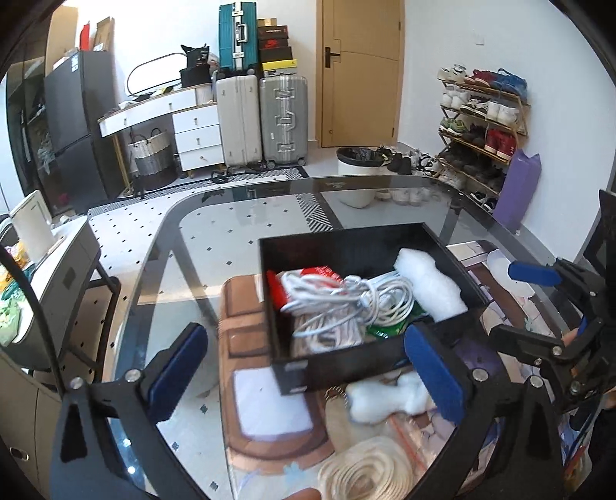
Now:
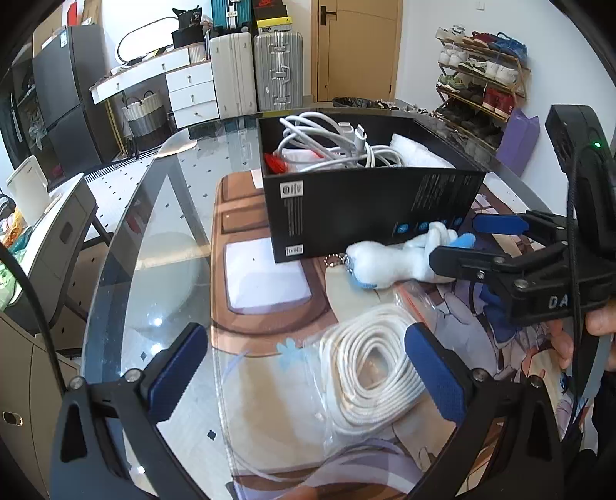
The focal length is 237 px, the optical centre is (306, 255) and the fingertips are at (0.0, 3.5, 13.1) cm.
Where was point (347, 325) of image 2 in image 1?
[342, 459]
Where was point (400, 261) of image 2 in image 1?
[393, 401]
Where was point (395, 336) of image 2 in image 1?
[382, 466]
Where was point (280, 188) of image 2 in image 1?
[286, 365]
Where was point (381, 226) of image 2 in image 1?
[379, 362]
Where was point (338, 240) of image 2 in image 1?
[339, 377]
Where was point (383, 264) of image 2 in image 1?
[377, 406]
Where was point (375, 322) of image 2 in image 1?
[366, 457]
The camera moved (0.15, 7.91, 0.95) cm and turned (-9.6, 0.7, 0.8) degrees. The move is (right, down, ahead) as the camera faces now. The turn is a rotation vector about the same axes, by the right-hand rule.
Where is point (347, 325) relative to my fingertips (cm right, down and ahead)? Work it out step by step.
Match in image 1: (342, 459)
Lens distortion: too large to triangulate
Depth by eye ≈ 12.6 cm
Right of the camera = (x − centre x) × depth / focal length = (347 − 306) × 12.6 / 237 = 2.2 cm
Down from the camera = (y − centre y) × depth / focal length = (325 − 255) × 12.6 / 237 = 3.7 cm
Offset = (right, down, depth) − fingertips = (2.2, 3.7, 12.6) − (0.0, 3.5, 13.1) = (2.2, 0.2, -0.5) cm
If I closed now, would that point be between the fingertips? maybe
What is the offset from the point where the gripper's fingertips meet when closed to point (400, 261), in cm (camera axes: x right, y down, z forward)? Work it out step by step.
Match in image 1: (393, 401)
Lens distortion: too large to triangulate
Depth by eye ≈ 15.3 cm
Right of the camera ≈ 6.4 cm
Down from the camera ≈ 0.4 cm
Offset = (right, down, depth) − fingertips = (6.4, 0.4, 15.3) − (0.0, 3.5, 13.1) = (6.4, -3.1, 2.2) cm
If I closed now, would that point be between the fingertips? no
